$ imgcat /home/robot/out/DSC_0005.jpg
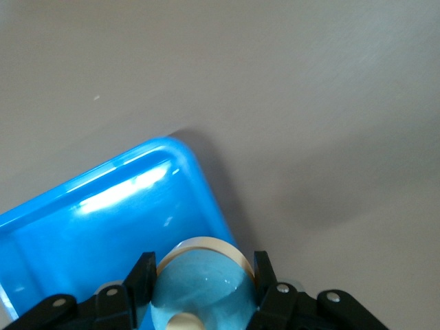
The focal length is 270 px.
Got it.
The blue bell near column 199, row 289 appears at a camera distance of 12.1 cm.
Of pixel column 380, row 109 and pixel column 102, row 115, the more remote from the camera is pixel column 102, row 115.
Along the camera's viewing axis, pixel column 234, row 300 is 12.2 cm out.
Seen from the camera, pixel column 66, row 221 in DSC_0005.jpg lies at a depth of 33.5 cm.
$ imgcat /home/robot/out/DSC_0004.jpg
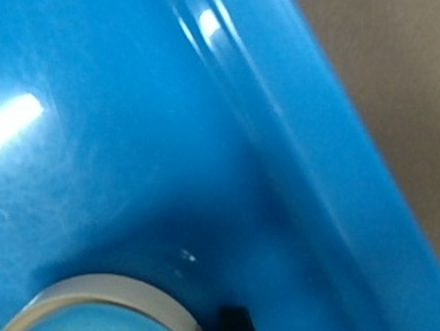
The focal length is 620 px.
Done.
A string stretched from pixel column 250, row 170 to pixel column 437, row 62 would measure 4.9 cm.
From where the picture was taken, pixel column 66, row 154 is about 15.6 cm away.
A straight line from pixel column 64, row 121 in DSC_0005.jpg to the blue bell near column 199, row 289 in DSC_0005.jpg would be 28.5 cm long.
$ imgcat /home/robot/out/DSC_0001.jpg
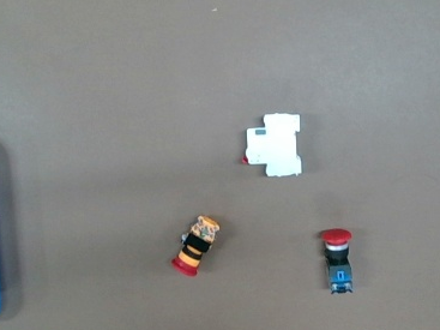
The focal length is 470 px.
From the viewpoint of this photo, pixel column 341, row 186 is 60.5 cm away.
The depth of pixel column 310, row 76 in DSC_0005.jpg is 25.2 cm.
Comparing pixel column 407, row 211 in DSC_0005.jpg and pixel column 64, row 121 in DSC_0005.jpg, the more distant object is pixel column 64, row 121 in DSC_0005.jpg.
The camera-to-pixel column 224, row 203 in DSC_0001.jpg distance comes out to 62.8 cm.
